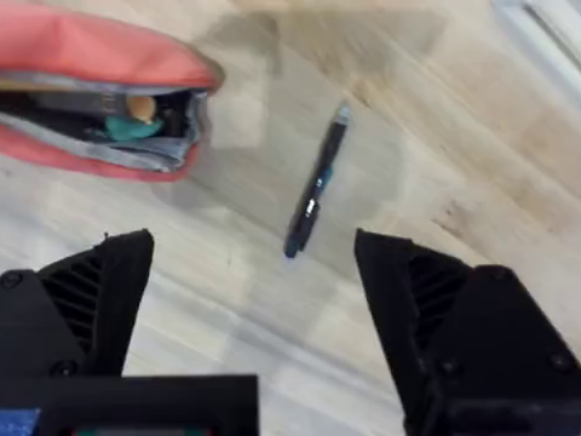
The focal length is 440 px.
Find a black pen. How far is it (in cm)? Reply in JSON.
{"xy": [309, 207], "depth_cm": 38.6}
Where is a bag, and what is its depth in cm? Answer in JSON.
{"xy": [50, 80], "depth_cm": 27.2}
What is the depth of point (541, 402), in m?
0.099
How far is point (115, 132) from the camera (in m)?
0.319
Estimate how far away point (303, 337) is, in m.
0.444
